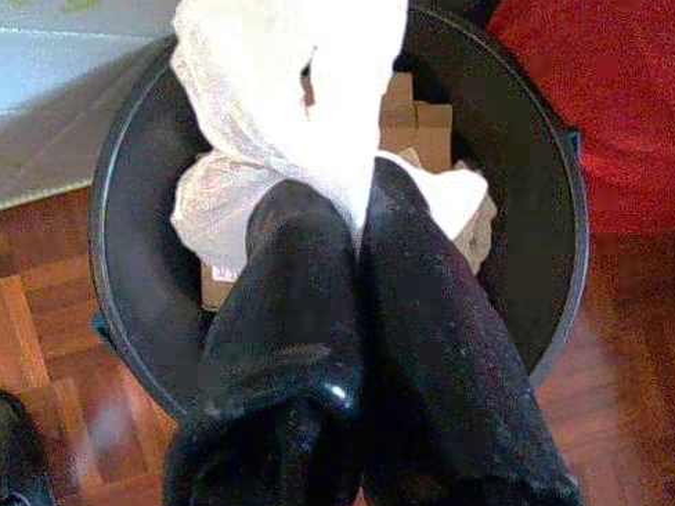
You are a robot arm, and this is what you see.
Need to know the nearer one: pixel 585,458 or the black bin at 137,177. the black bin at 137,177
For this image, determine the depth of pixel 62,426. around 61.3 cm
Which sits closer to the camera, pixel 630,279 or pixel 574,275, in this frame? pixel 574,275
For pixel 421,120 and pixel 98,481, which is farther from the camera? pixel 98,481
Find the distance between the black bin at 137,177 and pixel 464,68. around 22.6 cm
